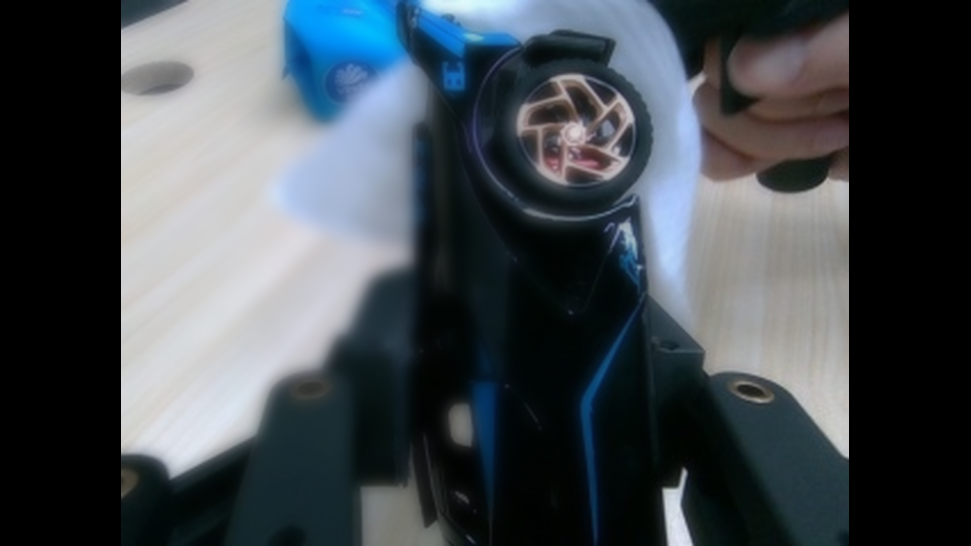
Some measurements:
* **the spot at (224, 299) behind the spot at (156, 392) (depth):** 0.03 m
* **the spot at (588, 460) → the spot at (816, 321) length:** 0.22 m
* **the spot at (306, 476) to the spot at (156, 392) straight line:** 0.17 m
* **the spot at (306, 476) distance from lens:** 0.05 m
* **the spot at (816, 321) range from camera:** 0.24 m
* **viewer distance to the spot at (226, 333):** 0.21 m
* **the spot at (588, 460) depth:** 0.07 m
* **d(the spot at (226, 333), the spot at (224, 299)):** 0.02 m
